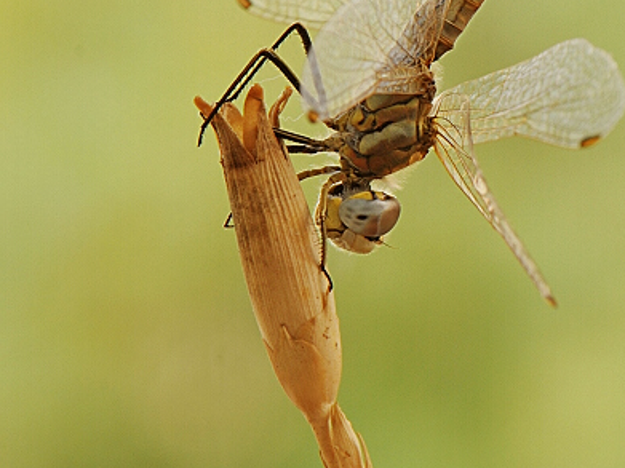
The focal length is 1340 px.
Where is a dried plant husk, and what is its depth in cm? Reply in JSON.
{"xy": [280, 257], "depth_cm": 9.0}
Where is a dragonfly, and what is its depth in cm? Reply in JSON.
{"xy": [397, 43], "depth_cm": 10.2}
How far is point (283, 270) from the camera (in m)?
0.090
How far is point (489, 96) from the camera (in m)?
0.106
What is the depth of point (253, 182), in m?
0.089
